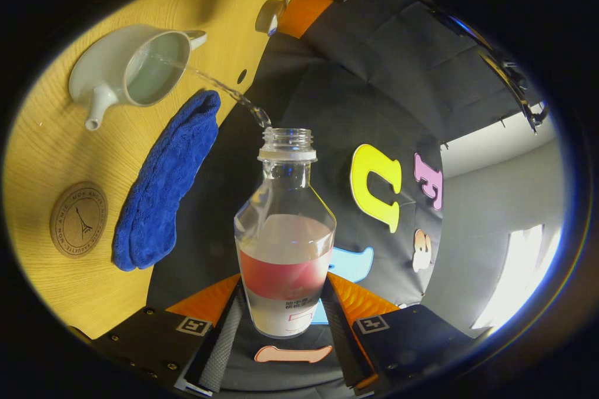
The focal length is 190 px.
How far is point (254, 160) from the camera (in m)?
0.517
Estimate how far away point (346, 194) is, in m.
0.594
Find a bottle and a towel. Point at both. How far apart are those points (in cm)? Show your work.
Bottle: pixel (284, 220), depth ≈ 9.3 cm
Towel: pixel (146, 226), depth ≈ 21.2 cm
Offset in the image plane ≈ 19.5 cm
Depth offset = 21.2 - 9.3 = 11.9 cm
Total distance = sqrt(offset in the image plane^2 + depth offset^2) = sqrt(19.5^2 + 11.9^2) = 22.8 cm
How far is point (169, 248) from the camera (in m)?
0.276
